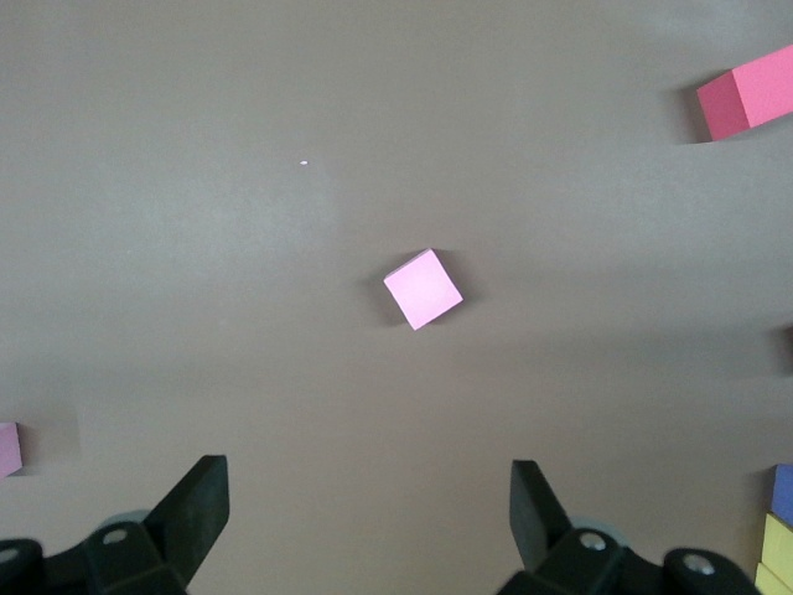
Question: To slide the reddish cube at x=744, y=93 away from the pink block at x=421, y=289, which way do I push it, right or left, from the camera's view?
Answer: right

Question: In Hebrew reading order, which of the pink block at x=421, y=289 or the reddish cube at x=744, y=93 would be read last?
Answer: the pink block

